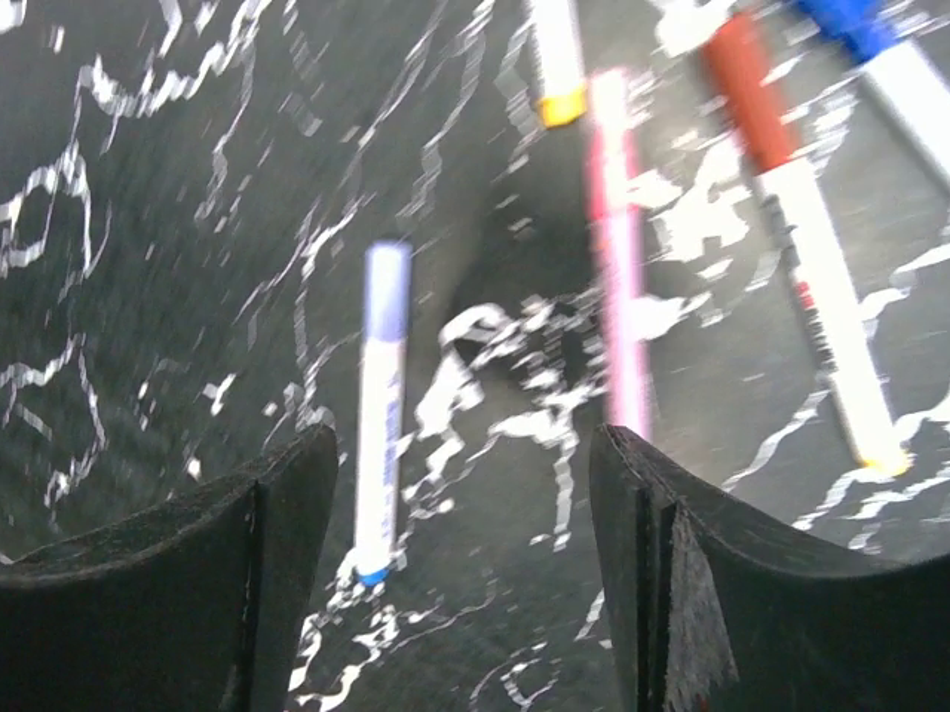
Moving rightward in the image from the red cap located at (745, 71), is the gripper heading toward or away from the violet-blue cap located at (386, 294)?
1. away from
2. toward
1
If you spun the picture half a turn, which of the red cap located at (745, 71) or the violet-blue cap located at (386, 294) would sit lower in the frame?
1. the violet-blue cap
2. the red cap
2
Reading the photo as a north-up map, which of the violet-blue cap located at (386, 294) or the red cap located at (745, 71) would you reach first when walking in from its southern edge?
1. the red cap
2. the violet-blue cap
2
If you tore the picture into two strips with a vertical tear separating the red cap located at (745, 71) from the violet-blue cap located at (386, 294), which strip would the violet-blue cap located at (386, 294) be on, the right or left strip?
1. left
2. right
1
